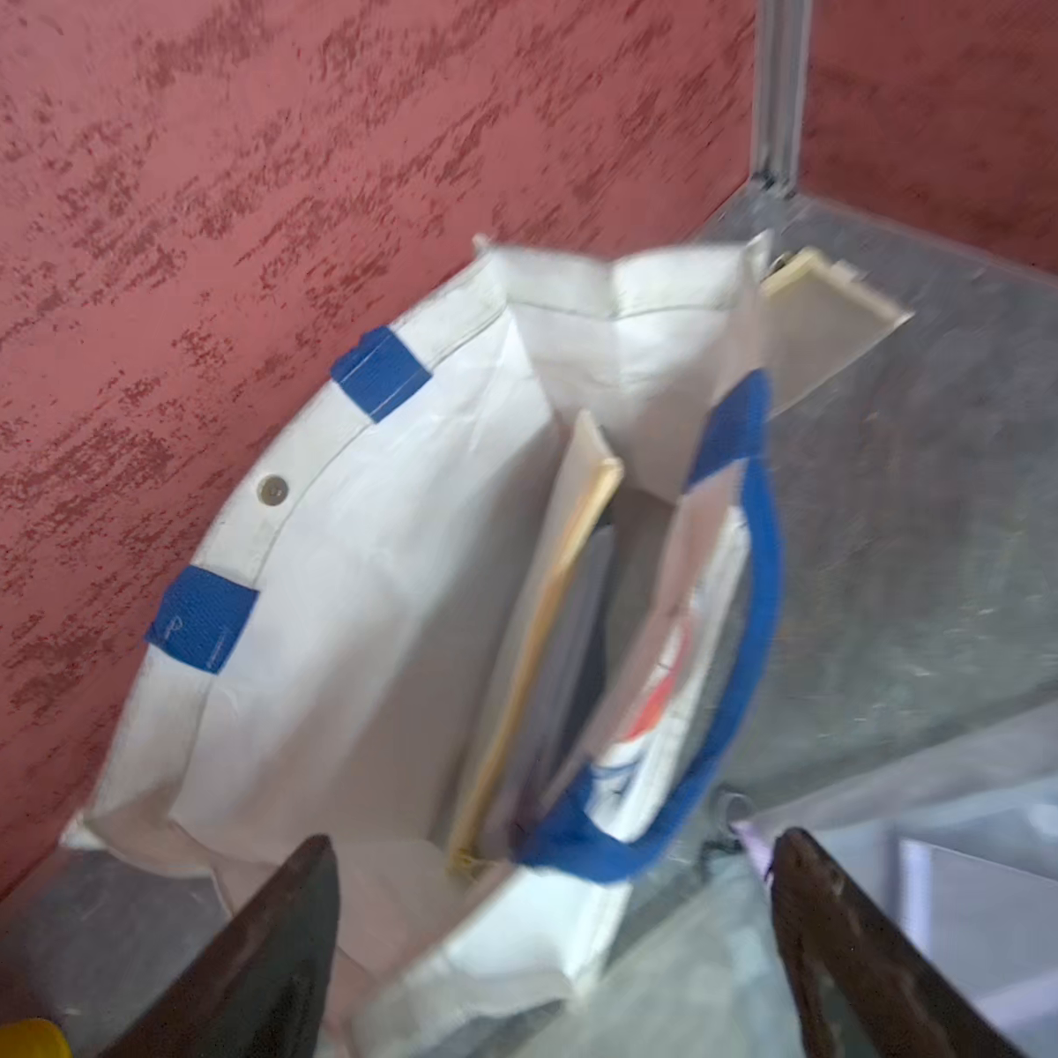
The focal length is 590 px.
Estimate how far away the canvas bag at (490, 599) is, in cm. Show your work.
Real size ≈ 27.7 cm
Edges: (258, 458), (728, 745)
Apparent size = √((728 - 258)² + (745 - 458)²) = 551 px
Distance from the camera = focal length · real size / apparent size = 590 · 27.7 / 551 = 29.7 cm
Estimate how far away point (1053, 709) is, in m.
0.351
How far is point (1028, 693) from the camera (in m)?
0.358
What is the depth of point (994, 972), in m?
0.305
